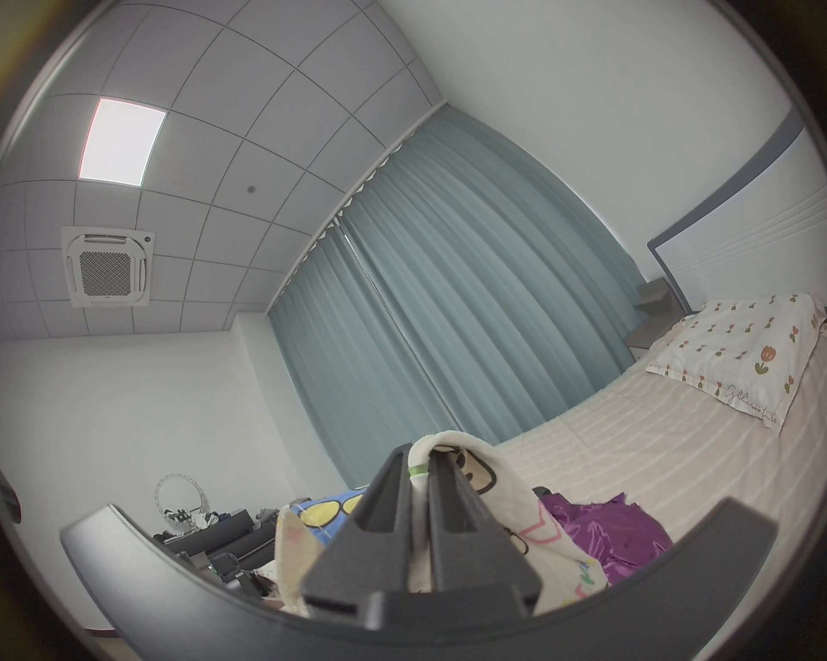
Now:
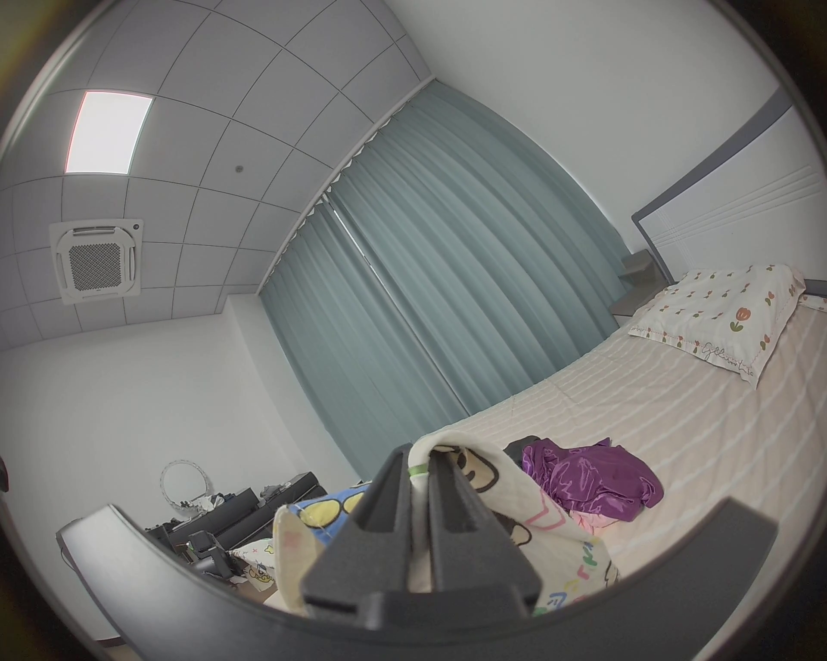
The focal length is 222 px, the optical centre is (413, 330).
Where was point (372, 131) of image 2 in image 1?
[384, 156]
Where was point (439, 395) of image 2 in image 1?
[445, 428]
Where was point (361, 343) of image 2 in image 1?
[366, 370]
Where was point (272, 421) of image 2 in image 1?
[272, 442]
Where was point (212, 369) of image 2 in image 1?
[216, 386]
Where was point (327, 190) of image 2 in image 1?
[338, 214]
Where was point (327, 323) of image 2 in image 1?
[333, 348]
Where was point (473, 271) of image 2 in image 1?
[483, 301]
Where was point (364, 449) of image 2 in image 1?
[365, 478]
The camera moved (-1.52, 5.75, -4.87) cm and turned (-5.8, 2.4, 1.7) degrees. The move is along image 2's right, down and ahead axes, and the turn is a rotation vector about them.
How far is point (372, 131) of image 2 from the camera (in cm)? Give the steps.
Same point in image 1: (384, 156)
Lens distortion: too large to triangulate
Estimated depth: about 168.2 cm
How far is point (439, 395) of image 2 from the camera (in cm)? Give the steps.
Same point in image 1: (445, 428)
Lens distortion: small
Without the rotation = (445, 428) rotated by (5.8, -2.4, -1.7) degrees = (437, 401)
Parallax in y = 401 - 395 = 6 px, too small to triangulate
Estimated depth: about 176.0 cm
